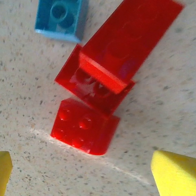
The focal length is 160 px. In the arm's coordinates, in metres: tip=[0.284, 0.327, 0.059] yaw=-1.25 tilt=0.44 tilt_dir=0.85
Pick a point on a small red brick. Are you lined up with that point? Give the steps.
Small red brick: pixel (84, 128)
Where the gripper would land: (89, 142)
Gap right in the image ≈ -0.004 m
Gap up in the image ≈ 0.011 m
Image right, in the arm's axes = (cos(yaw), sin(yaw)) = (cos(-1.25), sin(-1.25)) = (0.315, -0.949)
Image up, in the arm's axes = (-sin(yaw), cos(yaw)) = (0.949, 0.315)
Move = gap right × image right + gap up × image up = -0.004 × (0.315, -0.949) + 0.011 × (0.949, 0.315) = (0.009, 0.007) m
Target = tip + move = (0.284, 0.327) + (0.009, 0.007) = (0.293, 0.334) m
Distance to move = √(0.009² + 0.007²) = 0.011 m
Lined up (within 0.02 m)? 0.011 < 0.02, so yes
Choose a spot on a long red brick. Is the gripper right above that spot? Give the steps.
Long red brick: pixel (131, 41)
Where the gripper would land: (89, 142)
Gap right in the image ≈ 0.027 m
Gap up in the image ≈ 0.067 m
Image right, in the arm's axes = (cos(yaw), sin(yaw)) = (cos(-1.25), sin(-1.25)) = (0.315, -0.949)
Image up, in the arm's axes = (-sin(yaw), cos(yaw)) = (0.949, 0.315)
Move = gap right × image right + gap up × image up = 0.027 × (0.315, -0.949) + 0.067 × (0.949, 0.315) = (0.072, -0.005) m
Target = tip + move = (0.284, 0.327) + (0.072, -0.005) = (0.356, 0.322) m
Distance to move = √(0.072² + (-0.005)²) = 0.072 m
Lined up (within 0.02 m)? 0.072 ≥ 0.02, so no
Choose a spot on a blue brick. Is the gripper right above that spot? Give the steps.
Blue brick: pixel (62, 18)
Where the gripper would land: (89, 142)
Gap right in the image ≈ -0.019 m
Gap up in the image ≈ 0.089 m
Image right, in the arm's axes = (cos(yaw), sin(yaw)) = (cos(-1.25), sin(-1.25)) = (0.315, -0.949)
Image up, in the arm's axes = (-sin(yaw), cos(yaw)) = (0.949, 0.315)
Move = gap right × image right + gap up × image up = -0.019 × (0.315, -0.949) + 0.089 × (0.949, 0.315) = (0.078, 0.046) m
Target = tip + move = (0.284, 0.327) + (0.078, 0.046) = (0.362, 0.373) m
Distance to move = √(0.078² + 0.046²) = 0.091 m
Lined up (within 0.02 m)? 0.091 ≥ 0.02, so no
